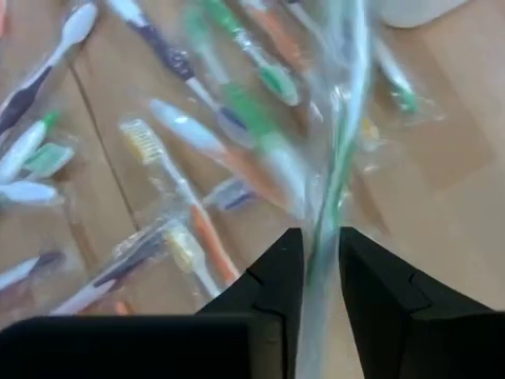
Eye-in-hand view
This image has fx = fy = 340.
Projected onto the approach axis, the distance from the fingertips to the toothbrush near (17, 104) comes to 14.9 cm.
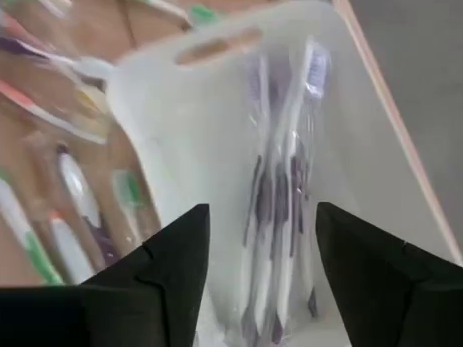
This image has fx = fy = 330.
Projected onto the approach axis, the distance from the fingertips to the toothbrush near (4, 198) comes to 11.4 cm.
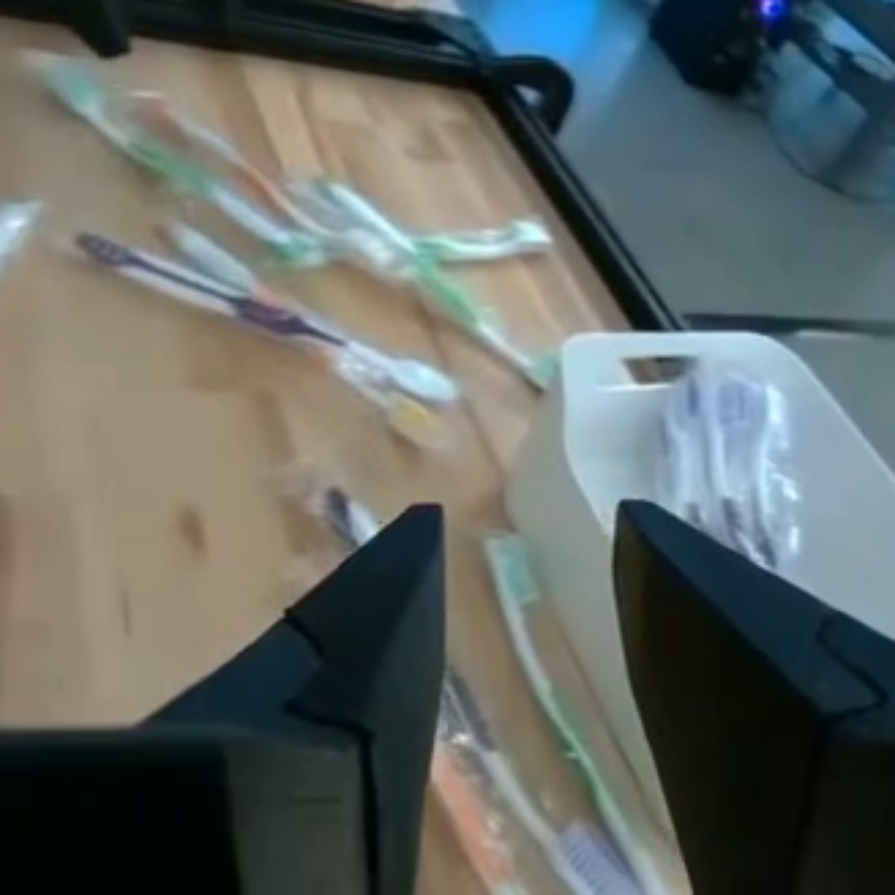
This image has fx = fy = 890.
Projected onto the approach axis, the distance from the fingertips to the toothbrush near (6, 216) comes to 30.3 cm.
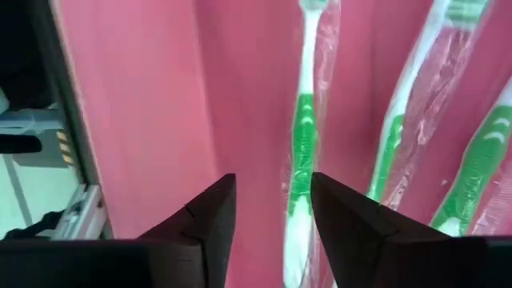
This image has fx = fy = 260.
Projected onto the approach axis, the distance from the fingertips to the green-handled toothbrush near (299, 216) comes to 1.9 cm.
